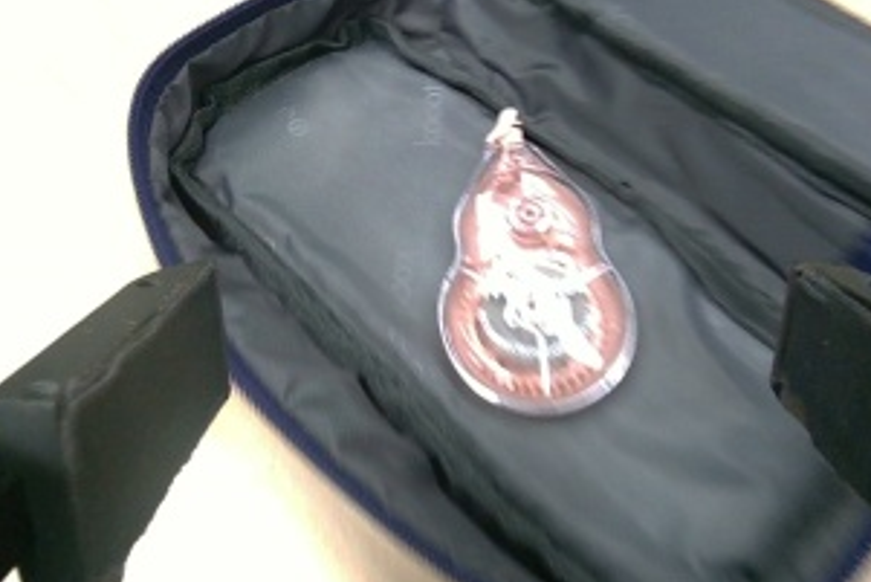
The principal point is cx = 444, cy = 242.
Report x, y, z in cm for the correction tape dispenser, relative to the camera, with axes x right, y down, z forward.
(2.6, 1.3, 18.5)
